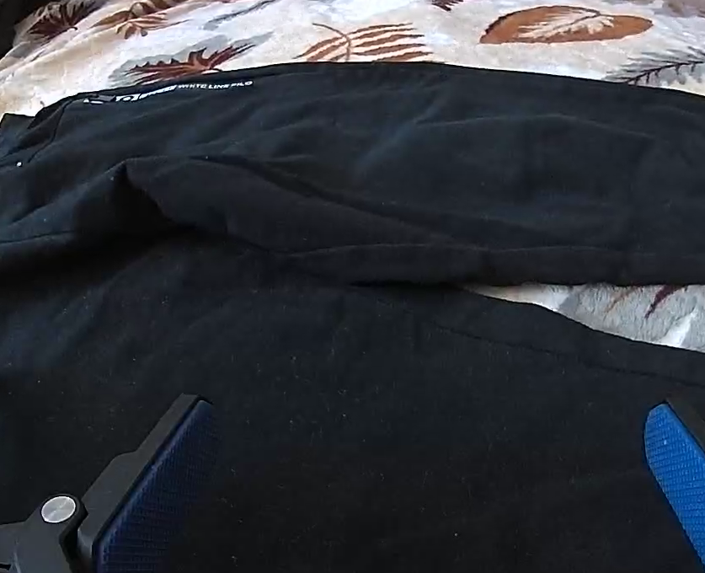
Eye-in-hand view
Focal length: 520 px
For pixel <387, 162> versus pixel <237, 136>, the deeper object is pixel <237, 136>.
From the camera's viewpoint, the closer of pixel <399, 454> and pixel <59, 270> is pixel <399, 454>.
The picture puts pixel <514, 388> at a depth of 14.8 cm.
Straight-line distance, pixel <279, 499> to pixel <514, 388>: 7.6 cm.
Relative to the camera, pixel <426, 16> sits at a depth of 37.9 cm.
